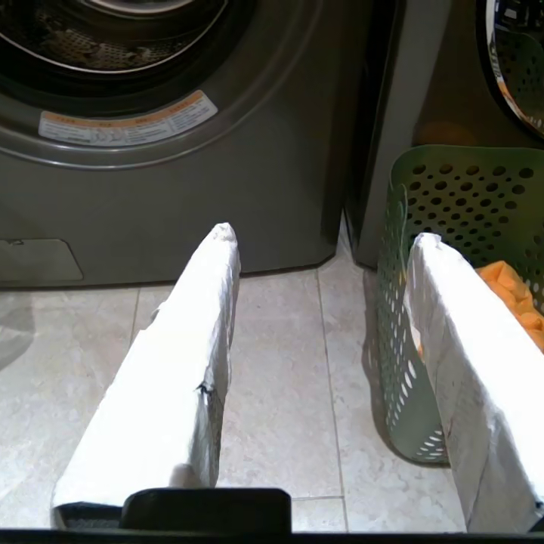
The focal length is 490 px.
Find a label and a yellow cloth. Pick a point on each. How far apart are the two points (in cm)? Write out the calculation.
Label: pixel (133, 131), depth ≈ 64.8 cm
Yellow cloth: pixel (499, 274), depth ≈ 73.3 cm
Gap across the image ≈ 55.7 cm
Depth gap = 73.3 - 64.8 = 8.5 cm
Straight-line distance = √(gap across the image² + depth gap²) = √(55.7² + 8.5²) = 56.3 cm
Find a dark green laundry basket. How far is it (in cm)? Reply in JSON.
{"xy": [512, 206], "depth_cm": 75.3}
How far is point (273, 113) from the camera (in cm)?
64.2
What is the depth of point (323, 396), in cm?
78.0
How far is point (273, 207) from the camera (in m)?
0.776
